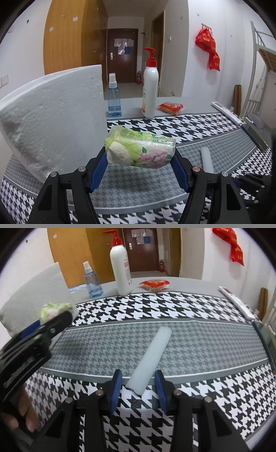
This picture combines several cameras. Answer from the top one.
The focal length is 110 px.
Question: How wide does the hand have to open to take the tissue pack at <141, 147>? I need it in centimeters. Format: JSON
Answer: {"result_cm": 3.8}

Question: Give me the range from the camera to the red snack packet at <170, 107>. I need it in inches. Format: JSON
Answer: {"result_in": 13.5}

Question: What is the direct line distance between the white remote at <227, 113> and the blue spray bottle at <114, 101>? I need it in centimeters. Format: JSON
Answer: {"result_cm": 45.9}

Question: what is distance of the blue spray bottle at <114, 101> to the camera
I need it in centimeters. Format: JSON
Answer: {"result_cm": 29.8}

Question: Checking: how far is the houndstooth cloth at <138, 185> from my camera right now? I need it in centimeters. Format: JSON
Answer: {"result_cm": 14.7}

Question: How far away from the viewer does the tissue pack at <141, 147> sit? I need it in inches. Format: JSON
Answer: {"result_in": 4.0}

